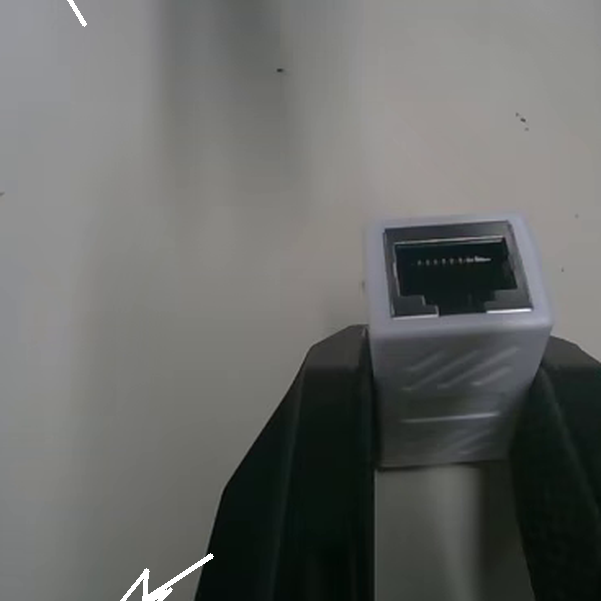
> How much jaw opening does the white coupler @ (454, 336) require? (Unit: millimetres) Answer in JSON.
{"result_mm": 20}
